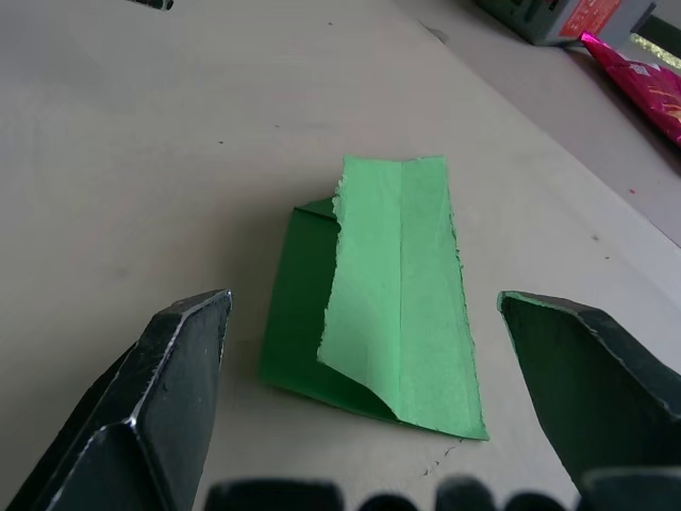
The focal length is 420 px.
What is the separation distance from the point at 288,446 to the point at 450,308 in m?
0.08

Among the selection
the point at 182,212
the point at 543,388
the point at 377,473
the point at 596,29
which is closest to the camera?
the point at 543,388

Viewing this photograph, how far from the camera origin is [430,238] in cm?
17.5

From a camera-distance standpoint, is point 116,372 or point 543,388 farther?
point 543,388

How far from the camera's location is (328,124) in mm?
226

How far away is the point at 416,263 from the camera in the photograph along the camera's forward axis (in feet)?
0.54

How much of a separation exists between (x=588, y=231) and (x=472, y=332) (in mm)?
125

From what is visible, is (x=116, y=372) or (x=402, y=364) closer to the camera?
(x=116, y=372)

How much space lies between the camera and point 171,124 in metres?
0.19

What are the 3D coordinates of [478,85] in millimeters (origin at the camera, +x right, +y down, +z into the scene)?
(107, -131, 324)

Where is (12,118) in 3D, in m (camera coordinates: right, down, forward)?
(-0.134, -0.055, 0.168)

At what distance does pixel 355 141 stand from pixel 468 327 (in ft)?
0.38

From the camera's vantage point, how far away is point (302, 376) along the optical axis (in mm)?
124

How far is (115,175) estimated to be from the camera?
166 millimetres

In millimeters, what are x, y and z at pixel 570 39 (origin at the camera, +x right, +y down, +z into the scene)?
(223, -207, 399)

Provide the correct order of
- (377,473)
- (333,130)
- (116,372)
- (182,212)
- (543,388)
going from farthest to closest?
(333,130) > (182,212) > (377,473) > (543,388) > (116,372)

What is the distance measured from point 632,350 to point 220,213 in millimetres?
142

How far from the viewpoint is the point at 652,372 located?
62 mm

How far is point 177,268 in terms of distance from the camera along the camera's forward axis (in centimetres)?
14.6

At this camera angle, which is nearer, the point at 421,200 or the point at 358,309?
the point at 358,309

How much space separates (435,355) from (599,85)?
0.40 m

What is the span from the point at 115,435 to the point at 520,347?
0.08 metres

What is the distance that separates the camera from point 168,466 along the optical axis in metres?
0.06
